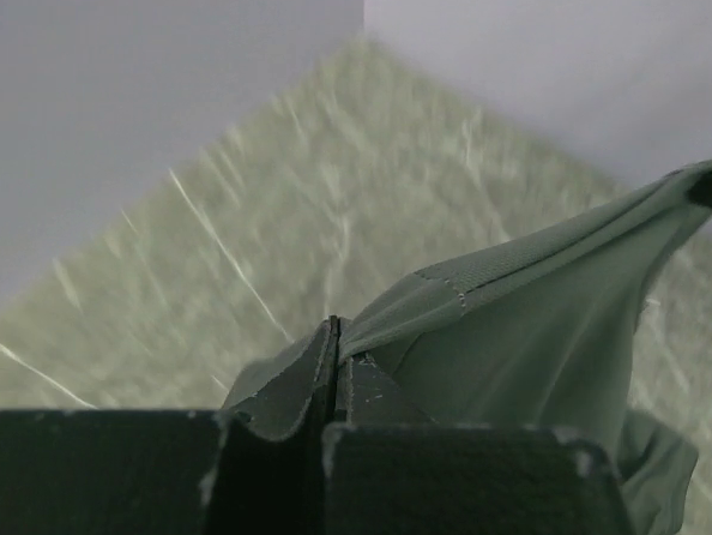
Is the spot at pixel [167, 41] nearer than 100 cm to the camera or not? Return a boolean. True
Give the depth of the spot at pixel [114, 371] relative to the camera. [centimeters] ~42.3 cm.
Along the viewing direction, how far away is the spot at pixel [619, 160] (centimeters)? ~56.0 cm.
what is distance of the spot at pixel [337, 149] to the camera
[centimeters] ~56.4 cm.
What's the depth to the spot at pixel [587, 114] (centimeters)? ~54.9 cm.
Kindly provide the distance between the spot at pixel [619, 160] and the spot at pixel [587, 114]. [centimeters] ~6.8 cm.
